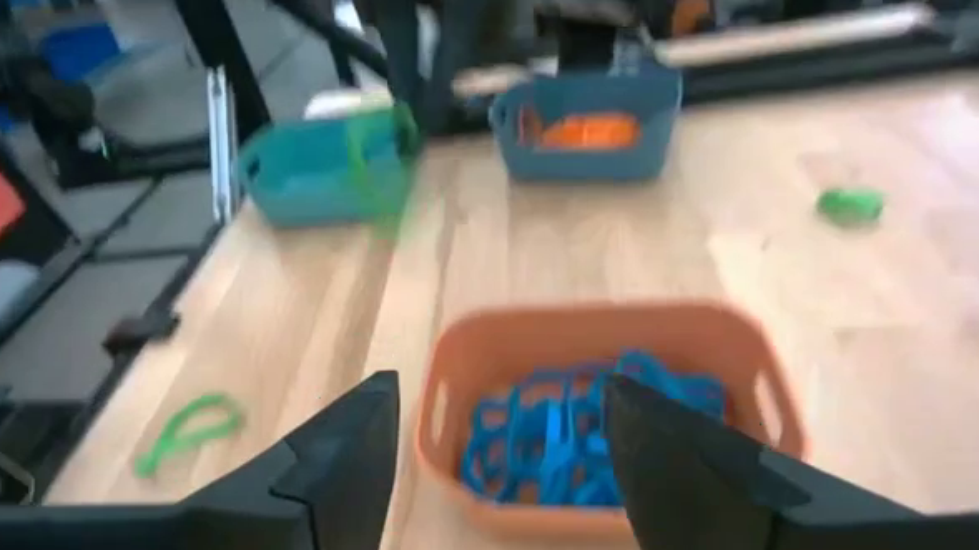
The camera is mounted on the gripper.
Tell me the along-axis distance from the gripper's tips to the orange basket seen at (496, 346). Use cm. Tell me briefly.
Approximately 16 centimetres.

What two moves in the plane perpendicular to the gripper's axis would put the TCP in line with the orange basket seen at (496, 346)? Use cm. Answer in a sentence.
Go 1 centimetre right and 7 centimetres down.

